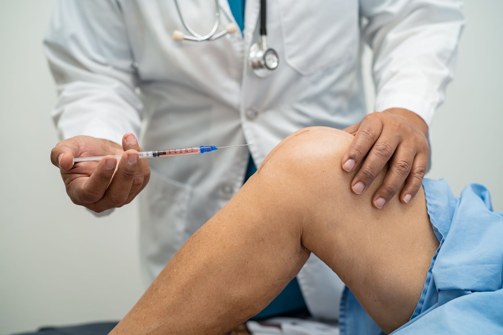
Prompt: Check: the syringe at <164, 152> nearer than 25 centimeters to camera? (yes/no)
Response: no

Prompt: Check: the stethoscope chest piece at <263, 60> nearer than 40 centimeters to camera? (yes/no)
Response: no

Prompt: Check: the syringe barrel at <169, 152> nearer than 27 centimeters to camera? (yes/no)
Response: no

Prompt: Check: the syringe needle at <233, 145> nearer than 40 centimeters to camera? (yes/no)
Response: no

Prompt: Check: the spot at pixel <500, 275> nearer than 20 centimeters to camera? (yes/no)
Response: no

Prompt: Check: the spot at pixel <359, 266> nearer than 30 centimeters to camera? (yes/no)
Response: no

